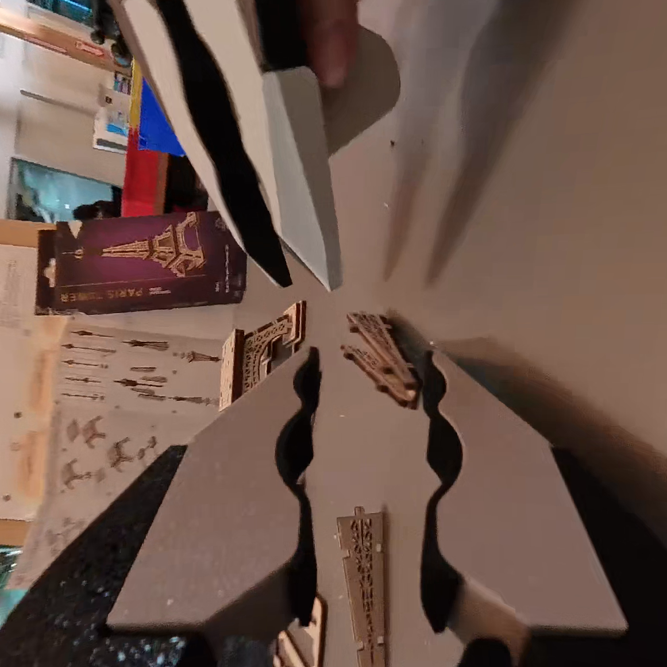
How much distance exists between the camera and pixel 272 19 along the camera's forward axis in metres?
0.126

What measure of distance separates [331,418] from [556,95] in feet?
0.529

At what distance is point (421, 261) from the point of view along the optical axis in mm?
180

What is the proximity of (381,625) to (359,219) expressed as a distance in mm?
183

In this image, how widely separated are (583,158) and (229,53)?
9.6 centimetres

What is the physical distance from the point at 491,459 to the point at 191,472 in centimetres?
5.8

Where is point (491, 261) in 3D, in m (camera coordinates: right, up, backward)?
(0.049, 0.021, -0.143)

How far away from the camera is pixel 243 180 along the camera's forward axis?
0.605 feet

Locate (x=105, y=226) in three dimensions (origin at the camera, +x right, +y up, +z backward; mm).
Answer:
(-224, 100, -501)

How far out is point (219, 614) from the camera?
0.197 ft

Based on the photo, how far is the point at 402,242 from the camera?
7.68 inches

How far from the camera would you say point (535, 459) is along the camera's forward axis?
0.284 feet

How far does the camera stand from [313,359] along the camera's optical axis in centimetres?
13.2

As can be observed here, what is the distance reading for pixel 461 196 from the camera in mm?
163

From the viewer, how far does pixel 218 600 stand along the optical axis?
0.203 ft

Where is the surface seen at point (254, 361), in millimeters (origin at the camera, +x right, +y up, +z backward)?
(-48, -20, -292)

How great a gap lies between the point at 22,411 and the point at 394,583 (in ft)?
1.605
